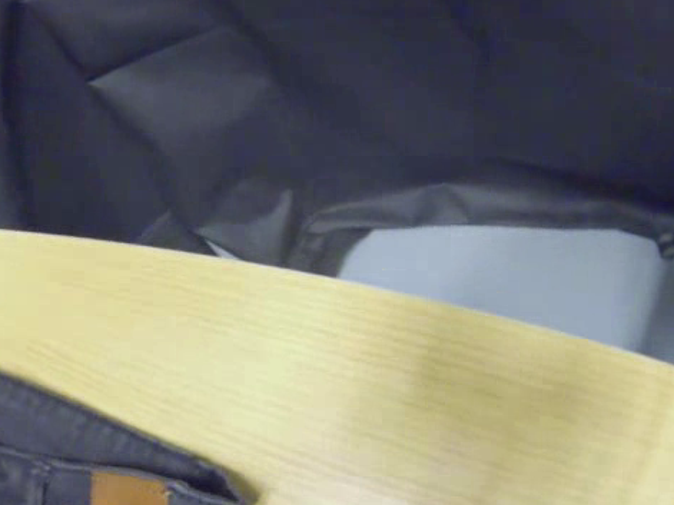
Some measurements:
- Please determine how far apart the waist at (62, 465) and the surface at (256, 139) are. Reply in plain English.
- The straight-line distance between the waist at (62, 465) and the surface at (256, 139) is 74.0 cm.
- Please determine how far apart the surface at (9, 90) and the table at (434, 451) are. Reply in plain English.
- The straight-line distance between the surface at (9, 90) and the table at (434, 451) is 63.8 cm.
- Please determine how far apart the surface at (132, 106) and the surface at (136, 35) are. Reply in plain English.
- The straight-line distance between the surface at (132, 106) and the surface at (136, 35) is 15.2 cm.
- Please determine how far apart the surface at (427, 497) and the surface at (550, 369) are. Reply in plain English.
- The straight-line distance between the surface at (427, 497) and the surface at (550, 369) is 5.8 cm.
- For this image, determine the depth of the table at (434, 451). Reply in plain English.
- The table at (434, 451) is at a depth of 12.3 cm.
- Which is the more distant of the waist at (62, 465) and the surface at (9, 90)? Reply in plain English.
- Of the pair the waist at (62, 465) and the surface at (9, 90), the one farther out is the surface at (9, 90).
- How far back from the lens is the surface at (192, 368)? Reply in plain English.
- The surface at (192, 368) sits 15.0 cm from the camera.
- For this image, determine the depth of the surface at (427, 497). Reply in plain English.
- Seen from the camera, the surface at (427, 497) lies at a depth of 11.6 cm.
